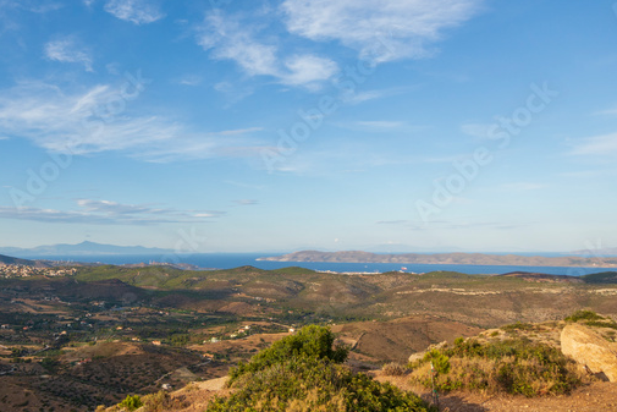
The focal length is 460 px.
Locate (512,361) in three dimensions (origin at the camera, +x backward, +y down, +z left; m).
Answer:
(-18.61, 5.06, -6.18)

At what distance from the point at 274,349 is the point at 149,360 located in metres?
53.1

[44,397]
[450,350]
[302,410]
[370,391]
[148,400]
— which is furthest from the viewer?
[44,397]

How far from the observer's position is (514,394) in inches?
698

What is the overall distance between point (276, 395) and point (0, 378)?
46793 mm

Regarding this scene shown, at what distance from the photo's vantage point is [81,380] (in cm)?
5098

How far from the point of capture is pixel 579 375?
751 inches

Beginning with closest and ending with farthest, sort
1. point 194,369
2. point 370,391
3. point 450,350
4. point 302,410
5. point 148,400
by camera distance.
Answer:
point 302,410 < point 370,391 < point 148,400 < point 450,350 < point 194,369

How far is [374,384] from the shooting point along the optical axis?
1245 cm

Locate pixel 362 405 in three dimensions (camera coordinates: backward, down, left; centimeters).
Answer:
(-1077, 408, -78)

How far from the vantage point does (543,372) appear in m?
18.5

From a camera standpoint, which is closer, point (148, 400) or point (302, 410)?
point (302, 410)

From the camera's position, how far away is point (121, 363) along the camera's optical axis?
203ft

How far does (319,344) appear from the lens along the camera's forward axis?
63.6ft

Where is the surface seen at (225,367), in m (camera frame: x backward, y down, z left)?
(-63.27, 21.44, 12.40)

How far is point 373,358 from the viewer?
68.5 metres

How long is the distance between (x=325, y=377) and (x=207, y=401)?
782 cm

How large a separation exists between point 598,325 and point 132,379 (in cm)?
4768

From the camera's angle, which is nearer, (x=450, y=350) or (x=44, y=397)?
(x=450, y=350)

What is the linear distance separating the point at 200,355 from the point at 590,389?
63101 millimetres

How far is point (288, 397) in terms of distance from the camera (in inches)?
410

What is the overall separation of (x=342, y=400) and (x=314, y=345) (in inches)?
364
